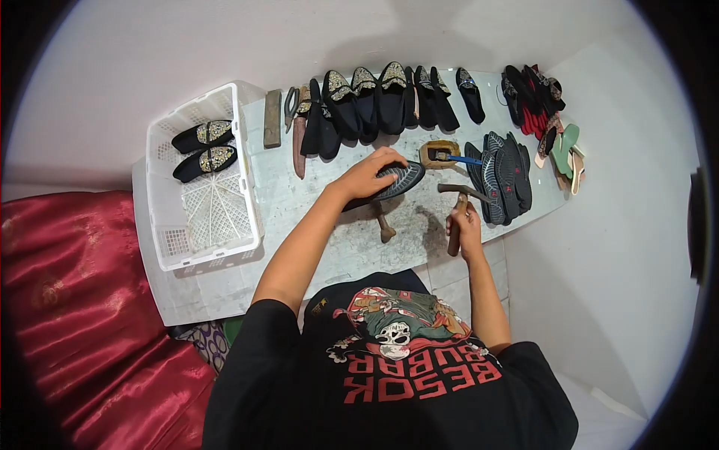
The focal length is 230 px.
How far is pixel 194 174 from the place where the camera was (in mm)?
645

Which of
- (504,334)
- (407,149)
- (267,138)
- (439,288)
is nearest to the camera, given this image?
(504,334)

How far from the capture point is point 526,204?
0.719m

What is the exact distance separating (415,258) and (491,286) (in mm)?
310

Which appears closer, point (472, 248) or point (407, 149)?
point (472, 248)

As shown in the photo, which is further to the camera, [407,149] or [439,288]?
[439,288]

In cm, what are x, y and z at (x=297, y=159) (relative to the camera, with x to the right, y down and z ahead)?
(-17.0, -20.1, 67.0)

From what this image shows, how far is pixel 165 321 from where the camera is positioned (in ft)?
2.089

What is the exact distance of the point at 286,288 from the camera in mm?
367

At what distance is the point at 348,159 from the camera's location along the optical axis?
704 mm

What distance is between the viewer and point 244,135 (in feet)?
2.145

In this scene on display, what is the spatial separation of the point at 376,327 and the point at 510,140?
833 mm

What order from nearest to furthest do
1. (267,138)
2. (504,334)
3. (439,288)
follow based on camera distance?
(504,334) < (267,138) < (439,288)

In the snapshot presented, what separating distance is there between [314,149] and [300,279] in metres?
0.426

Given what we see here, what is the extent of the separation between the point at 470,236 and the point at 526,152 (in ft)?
2.173

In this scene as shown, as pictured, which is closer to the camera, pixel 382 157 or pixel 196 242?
pixel 382 157

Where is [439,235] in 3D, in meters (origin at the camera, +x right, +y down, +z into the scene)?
(0.288, 0.031, 0.733)

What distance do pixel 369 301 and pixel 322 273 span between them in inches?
12.36

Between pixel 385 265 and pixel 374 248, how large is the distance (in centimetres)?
6.4

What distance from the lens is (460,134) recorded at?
28.67 inches

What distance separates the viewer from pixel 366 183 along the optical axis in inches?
18.61

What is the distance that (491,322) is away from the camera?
38.9 centimetres

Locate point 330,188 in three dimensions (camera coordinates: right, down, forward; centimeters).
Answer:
(-4.7, -7.8, 47.8)
